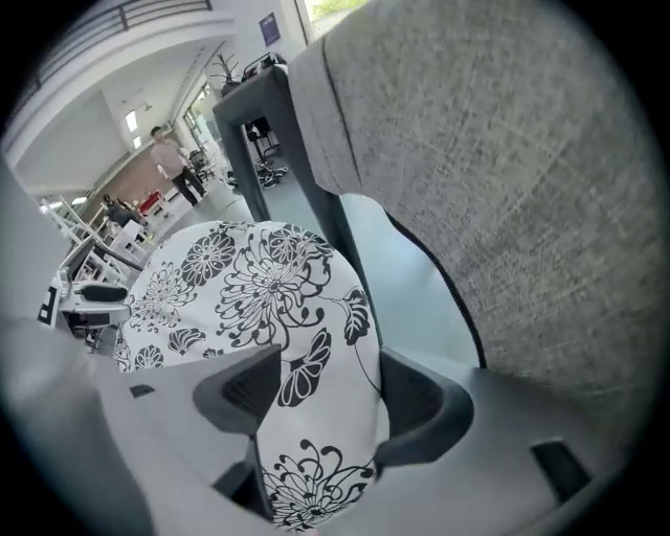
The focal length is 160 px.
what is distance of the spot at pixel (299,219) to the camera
approx. 1007 mm
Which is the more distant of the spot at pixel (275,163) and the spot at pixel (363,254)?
the spot at pixel (275,163)
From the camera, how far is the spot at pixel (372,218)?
approx. 892 mm
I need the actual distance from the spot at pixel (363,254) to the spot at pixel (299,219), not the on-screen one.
approx. 515 mm
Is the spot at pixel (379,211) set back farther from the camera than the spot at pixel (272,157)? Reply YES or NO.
NO
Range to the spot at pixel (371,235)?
approx. 820 mm
